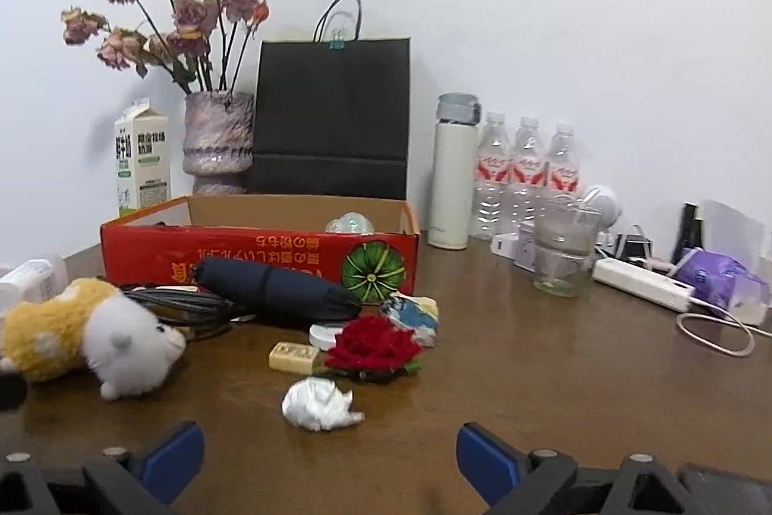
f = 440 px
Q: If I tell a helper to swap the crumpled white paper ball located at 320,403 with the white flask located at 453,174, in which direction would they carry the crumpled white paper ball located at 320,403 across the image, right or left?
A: right
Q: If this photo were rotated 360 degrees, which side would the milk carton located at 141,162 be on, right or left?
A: left
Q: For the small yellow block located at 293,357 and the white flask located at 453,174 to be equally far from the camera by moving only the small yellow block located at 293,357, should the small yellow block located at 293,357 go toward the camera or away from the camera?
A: away from the camera
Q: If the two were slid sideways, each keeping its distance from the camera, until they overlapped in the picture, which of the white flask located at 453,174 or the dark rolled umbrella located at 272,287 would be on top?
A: the dark rolled umbrella
